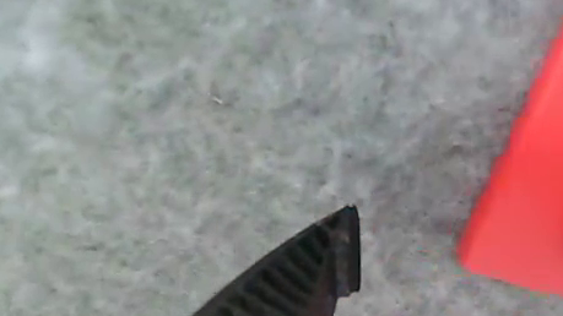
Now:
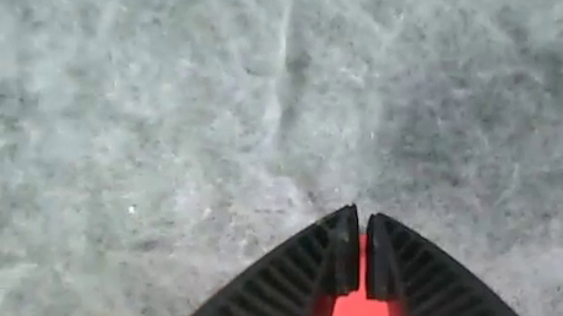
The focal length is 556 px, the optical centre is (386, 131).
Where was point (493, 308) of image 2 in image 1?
on the gripper
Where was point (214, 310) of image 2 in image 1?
on the gripper
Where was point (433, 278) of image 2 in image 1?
on the gripper
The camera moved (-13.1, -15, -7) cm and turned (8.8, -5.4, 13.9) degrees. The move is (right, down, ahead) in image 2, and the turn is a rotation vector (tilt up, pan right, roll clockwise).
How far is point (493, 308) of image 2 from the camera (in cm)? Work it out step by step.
Match in image 1: it moves with the camera, so can't triangulate
Estimated depth ≈ 9.5 cm
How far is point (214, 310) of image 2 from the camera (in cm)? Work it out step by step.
Match in image 1: it moves with the camera, so can't triangulate
Estimated depth ≈ 9.3 cm
